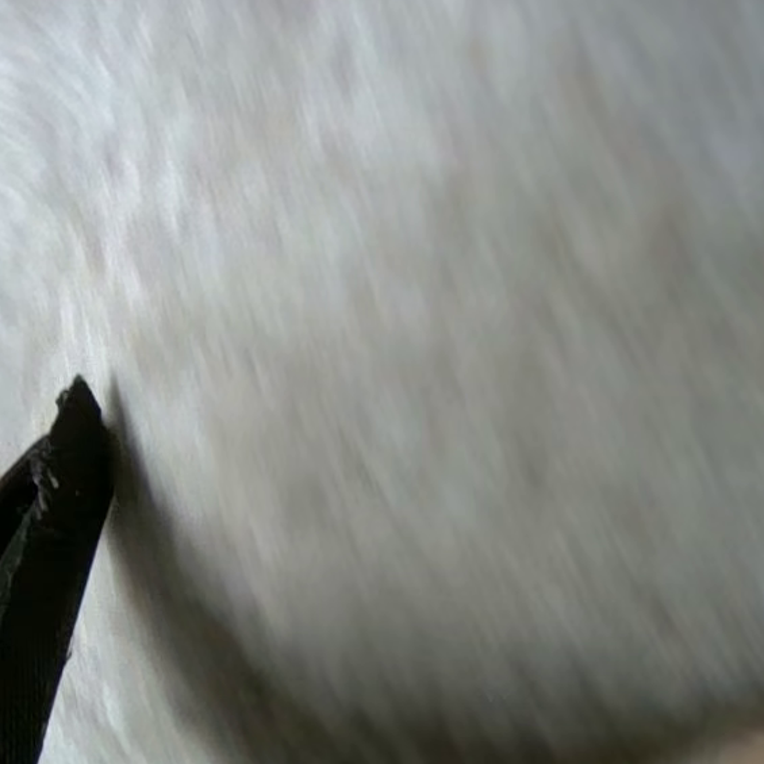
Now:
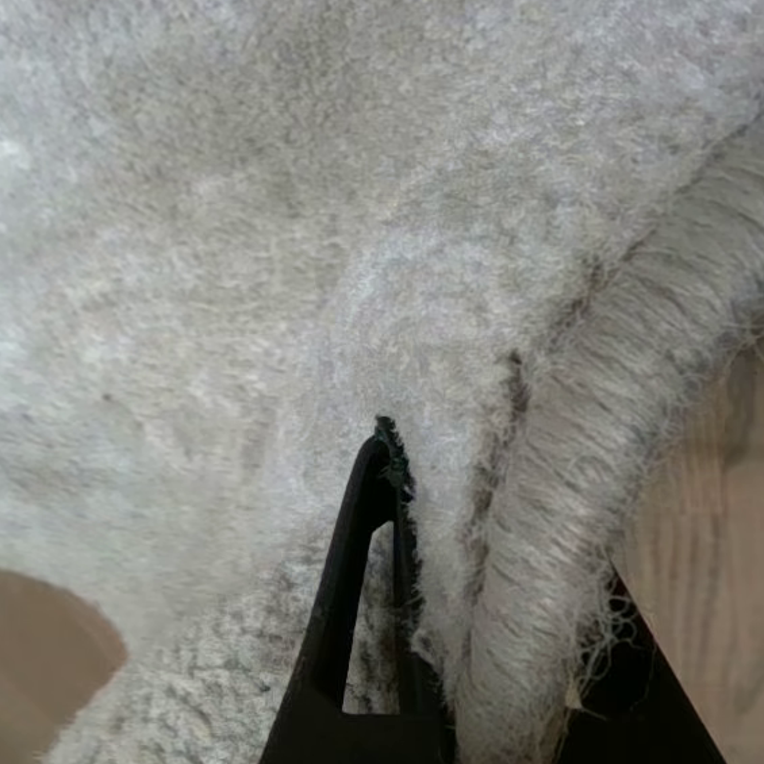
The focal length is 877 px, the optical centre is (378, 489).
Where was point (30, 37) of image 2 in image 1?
out of view
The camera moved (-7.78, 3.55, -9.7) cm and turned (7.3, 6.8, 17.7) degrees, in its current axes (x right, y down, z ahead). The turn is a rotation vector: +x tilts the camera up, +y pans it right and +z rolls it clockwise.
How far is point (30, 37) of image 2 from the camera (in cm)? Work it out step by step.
In image 1: out of view, so can't triangulate
Depth by eye ≈ 25.4 cm
